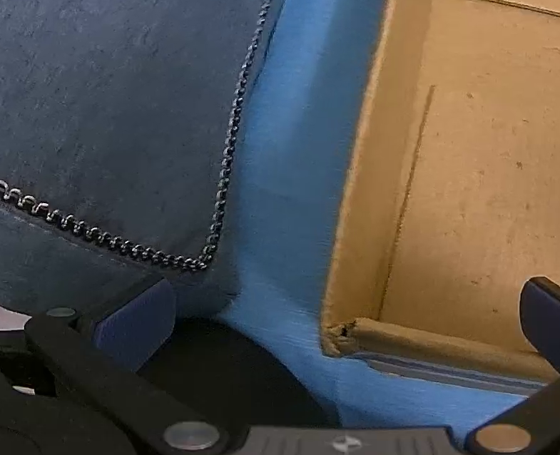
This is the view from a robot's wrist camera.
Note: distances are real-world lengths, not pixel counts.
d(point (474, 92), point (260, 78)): 13.4 centimetres
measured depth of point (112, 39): 19.9 centimetres
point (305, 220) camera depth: 29.4 centimetres
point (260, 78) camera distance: 32.5 centimetres
